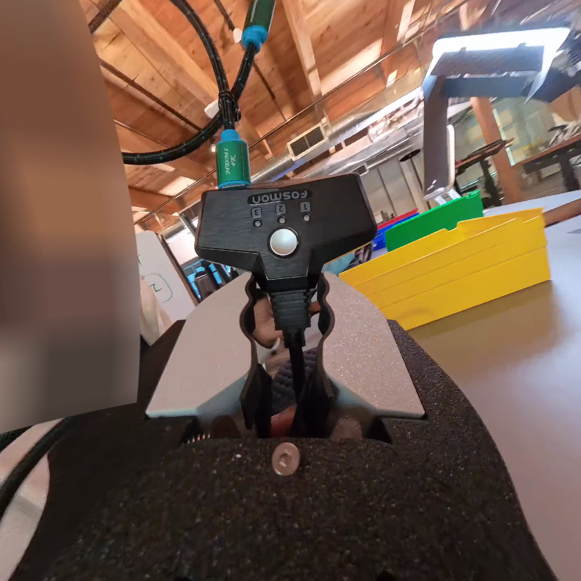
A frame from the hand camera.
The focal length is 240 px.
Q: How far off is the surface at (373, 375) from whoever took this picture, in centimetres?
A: Somewhere near 7.2 cm.
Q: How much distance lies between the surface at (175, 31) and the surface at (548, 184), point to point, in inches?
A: It's about 237.2 in.
